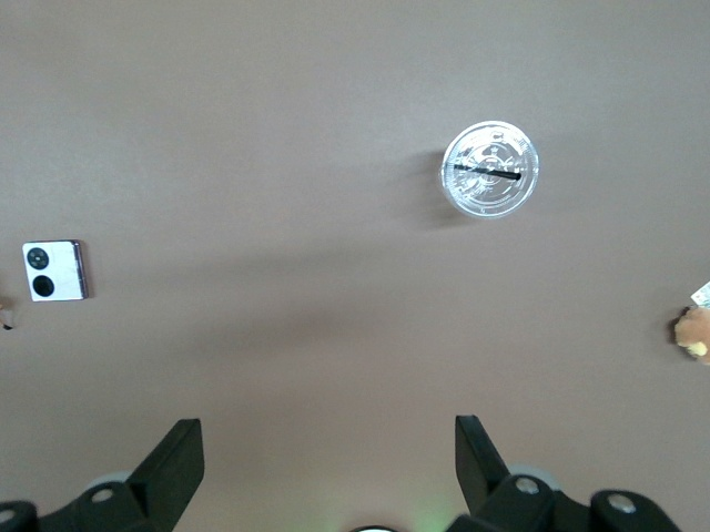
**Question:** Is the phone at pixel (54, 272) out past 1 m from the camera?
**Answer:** no

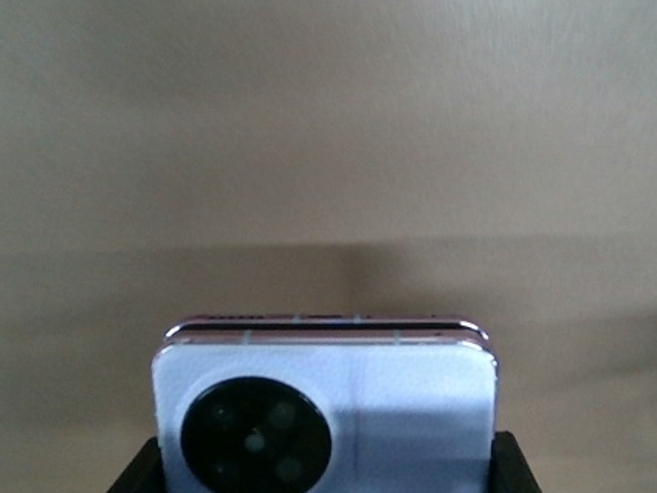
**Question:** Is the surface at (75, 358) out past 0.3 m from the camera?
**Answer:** no

